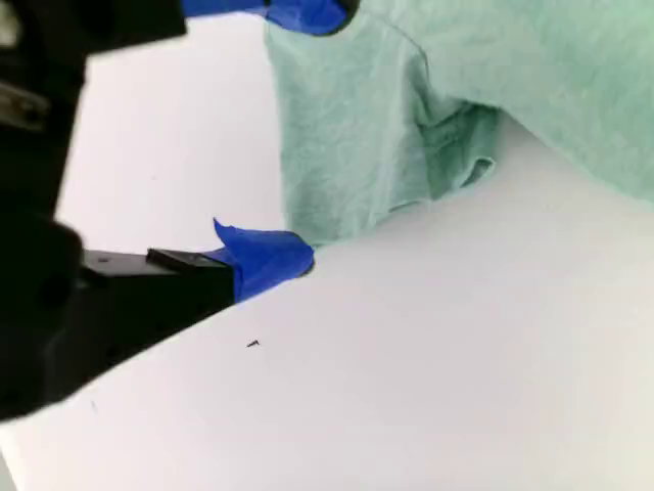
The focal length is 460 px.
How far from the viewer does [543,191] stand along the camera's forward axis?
0.227 meters

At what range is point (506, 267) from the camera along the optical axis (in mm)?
235

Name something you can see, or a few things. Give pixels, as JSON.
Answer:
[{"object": "sleeve cloth", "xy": [347, 142]}]

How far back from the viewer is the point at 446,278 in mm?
247

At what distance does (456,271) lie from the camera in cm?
24.5
